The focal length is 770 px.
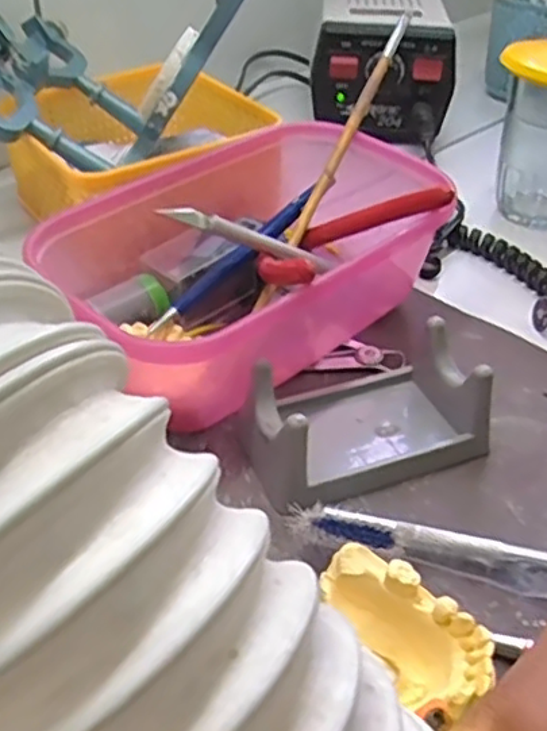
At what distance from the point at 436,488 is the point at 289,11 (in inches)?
20.48

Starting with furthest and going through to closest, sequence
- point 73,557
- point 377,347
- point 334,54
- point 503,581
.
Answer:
1. point 334,54
2. point 377,347
3. point 503,581
4. point 73,557

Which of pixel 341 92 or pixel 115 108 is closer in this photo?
pixel 115 108

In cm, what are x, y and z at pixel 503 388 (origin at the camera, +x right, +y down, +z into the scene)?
(10.7, 1.1, 35.8)

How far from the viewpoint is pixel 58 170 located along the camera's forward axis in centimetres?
39.5

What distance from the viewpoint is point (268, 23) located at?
679 millimetres

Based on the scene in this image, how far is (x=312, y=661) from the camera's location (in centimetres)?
10.5

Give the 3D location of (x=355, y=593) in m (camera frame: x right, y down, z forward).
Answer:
(0.026, 0.072, 0.241)

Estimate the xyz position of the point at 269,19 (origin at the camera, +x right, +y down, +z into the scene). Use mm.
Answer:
(-4, -306, 678)

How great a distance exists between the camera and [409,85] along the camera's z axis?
547 mm

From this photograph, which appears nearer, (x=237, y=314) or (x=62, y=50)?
(x=237, y=314)

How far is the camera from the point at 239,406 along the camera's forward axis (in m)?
0.325

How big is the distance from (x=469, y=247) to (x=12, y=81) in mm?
279

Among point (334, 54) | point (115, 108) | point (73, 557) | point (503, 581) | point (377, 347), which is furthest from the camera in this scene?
point (334, 54)

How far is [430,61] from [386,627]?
16.90 inches

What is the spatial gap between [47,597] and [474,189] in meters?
0.566

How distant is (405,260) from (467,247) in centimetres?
6.1

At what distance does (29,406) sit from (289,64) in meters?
0.630

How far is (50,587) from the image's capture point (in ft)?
0.285

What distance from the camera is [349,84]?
1.815ft

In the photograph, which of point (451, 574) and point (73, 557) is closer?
point (73, 557)

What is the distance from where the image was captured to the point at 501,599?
0.272 m

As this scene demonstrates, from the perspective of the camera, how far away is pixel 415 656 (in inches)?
8.90
